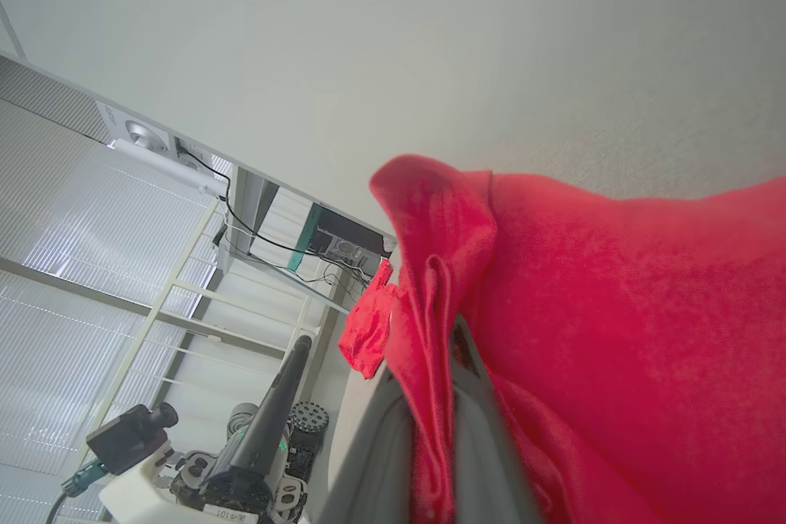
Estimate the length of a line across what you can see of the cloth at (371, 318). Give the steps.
True span ≈ 18.4 cm
Edges: (354, 369), (390, 264)
Span in pixels = sqrt((390 - 354)^2 + (369 - 264)^2) = 111 px
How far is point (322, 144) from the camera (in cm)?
84.6
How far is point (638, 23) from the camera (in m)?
0.267
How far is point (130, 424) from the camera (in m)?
0.211
